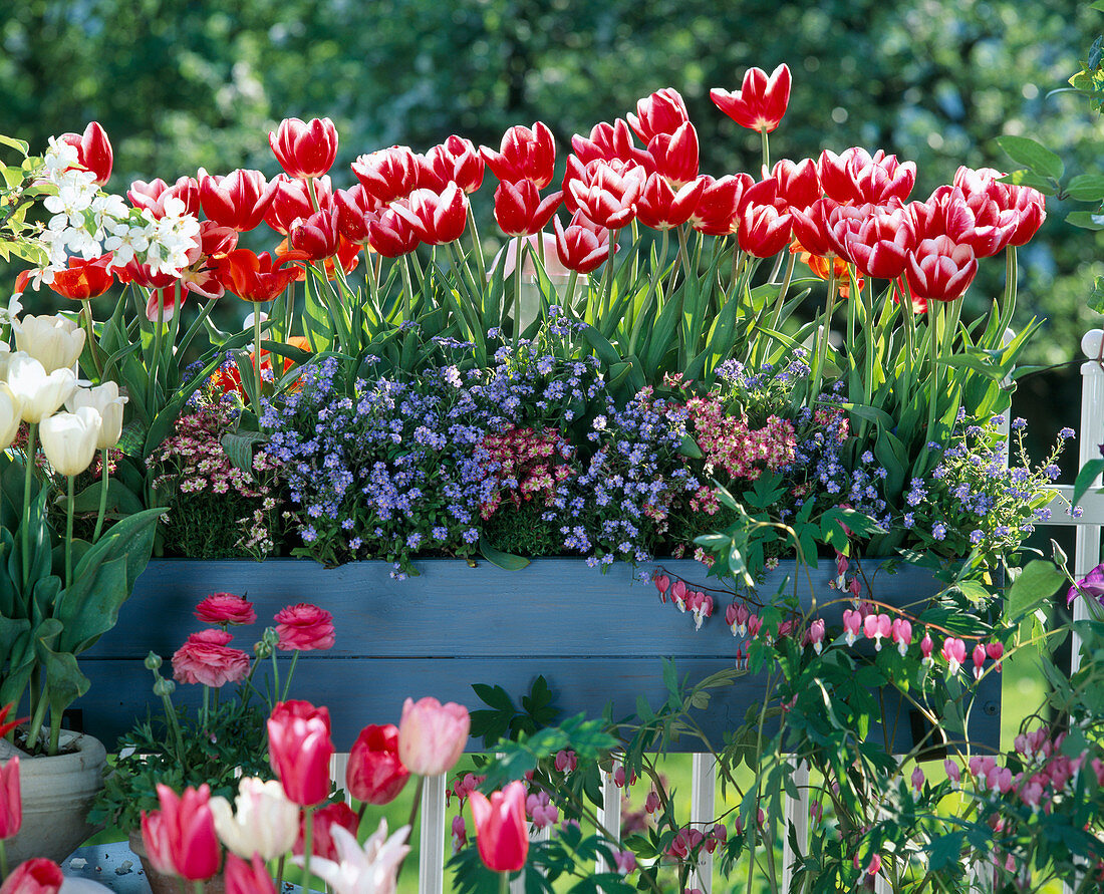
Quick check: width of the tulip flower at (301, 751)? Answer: 4 cm
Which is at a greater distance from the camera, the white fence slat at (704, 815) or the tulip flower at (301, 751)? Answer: The white fence slat
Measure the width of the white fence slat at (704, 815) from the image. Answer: 3 cm
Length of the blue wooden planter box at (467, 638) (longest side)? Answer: 80 cm
